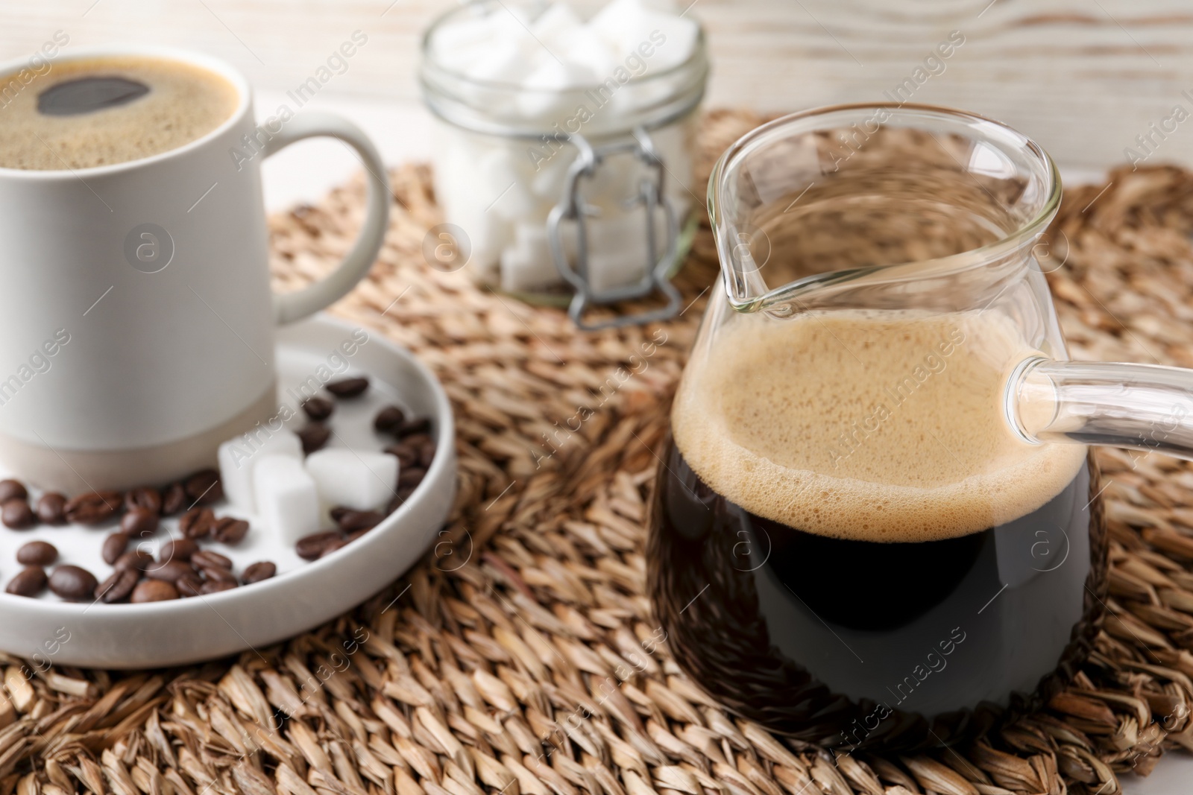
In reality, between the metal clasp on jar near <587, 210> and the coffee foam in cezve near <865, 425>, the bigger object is the coffee foam in cezve.
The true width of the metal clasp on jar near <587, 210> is 35 mm.
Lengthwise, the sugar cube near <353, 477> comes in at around 21 mm.
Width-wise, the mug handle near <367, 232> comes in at 34 mm.
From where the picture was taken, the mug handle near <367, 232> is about 445 mm away.
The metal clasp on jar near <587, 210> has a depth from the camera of 484 mm.
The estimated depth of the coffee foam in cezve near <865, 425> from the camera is 333 mm.
